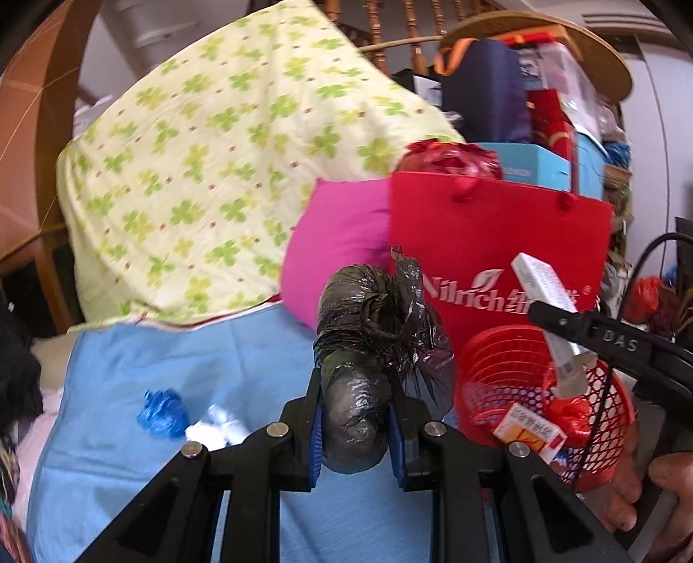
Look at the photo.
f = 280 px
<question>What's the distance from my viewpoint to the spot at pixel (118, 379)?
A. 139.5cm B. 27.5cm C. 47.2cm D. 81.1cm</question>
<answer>C</answer>
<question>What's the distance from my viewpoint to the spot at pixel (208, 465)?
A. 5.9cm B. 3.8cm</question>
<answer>A</answer>
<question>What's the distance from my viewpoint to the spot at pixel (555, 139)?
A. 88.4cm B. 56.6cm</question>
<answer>B</answer>
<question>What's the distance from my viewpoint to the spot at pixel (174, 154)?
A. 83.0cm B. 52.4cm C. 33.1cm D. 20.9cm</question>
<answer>A</answer>
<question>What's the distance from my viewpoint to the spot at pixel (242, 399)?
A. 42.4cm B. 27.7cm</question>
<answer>A</answer>
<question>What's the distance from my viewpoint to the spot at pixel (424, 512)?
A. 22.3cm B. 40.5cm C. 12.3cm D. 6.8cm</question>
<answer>A</answer>
